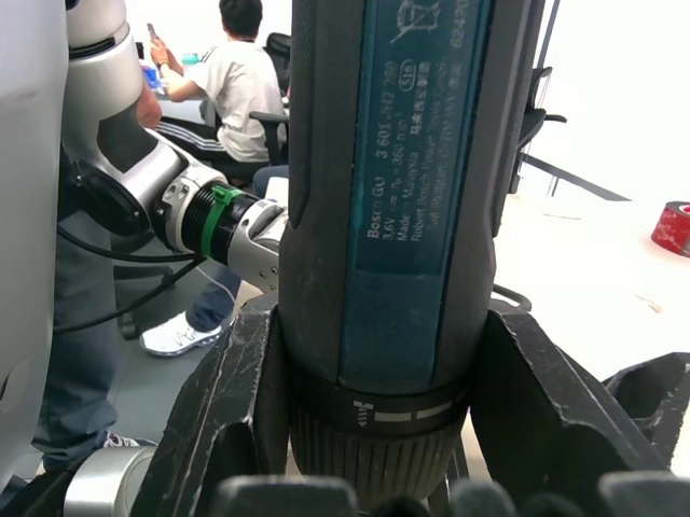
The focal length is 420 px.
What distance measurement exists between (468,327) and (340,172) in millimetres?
32

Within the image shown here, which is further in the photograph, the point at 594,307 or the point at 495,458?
the point at 594,307

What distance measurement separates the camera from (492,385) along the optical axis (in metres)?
0.07

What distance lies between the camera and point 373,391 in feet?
0.23

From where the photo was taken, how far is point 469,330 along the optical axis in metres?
0.07

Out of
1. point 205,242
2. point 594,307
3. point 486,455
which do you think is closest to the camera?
point 486,455

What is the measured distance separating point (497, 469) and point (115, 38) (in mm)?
299

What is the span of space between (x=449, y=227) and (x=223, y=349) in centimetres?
4.0

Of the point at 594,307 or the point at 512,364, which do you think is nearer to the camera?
the point at 512,364

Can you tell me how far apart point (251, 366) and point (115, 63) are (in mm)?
270

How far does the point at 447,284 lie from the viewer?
6.3 centimetres

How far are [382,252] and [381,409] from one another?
0.03 m

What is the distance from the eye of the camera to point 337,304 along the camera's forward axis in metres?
0.07

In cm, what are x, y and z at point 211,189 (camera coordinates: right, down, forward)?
(-9.7, -4.7, 30.3)

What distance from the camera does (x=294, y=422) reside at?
0.08 meters

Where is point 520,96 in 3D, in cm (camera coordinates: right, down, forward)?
(2.5, -2.3, 6.1)

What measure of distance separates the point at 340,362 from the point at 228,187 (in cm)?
26.2

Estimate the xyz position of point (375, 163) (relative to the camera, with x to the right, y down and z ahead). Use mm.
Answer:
(4, -13, 59)

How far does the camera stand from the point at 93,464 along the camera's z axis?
327 millimetres

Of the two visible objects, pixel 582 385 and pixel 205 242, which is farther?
pixel 205 242

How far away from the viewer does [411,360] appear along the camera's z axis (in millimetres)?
67

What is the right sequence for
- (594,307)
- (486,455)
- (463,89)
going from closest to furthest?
(463,89) < (486,455) < (594,307)

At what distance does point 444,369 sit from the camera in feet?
0.23
